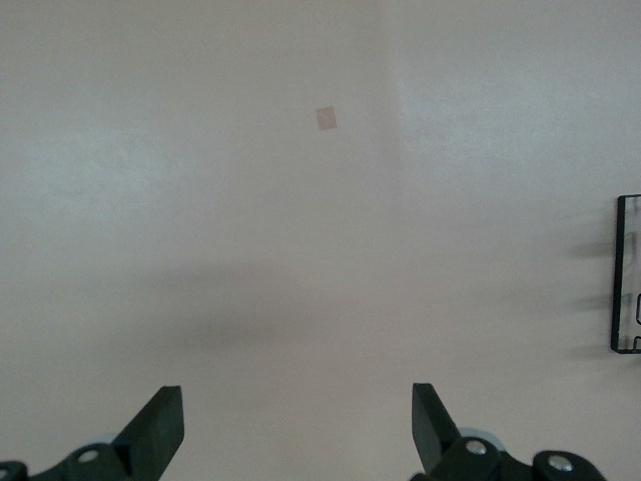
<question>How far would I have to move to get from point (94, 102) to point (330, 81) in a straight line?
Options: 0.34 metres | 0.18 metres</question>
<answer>0.34 metres</answer>
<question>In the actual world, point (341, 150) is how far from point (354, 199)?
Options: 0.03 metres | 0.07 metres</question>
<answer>0.07 metres</answer>
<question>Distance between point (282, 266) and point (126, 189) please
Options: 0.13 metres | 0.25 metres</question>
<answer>0.25 metres</answer>
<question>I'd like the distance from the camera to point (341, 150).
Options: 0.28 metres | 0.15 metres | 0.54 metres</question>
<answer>0.54 metres</answer>
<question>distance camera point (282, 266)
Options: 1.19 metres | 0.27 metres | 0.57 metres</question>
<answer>0.57 metres</answer>
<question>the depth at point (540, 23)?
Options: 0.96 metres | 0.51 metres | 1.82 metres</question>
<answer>0.51 metres</answer>
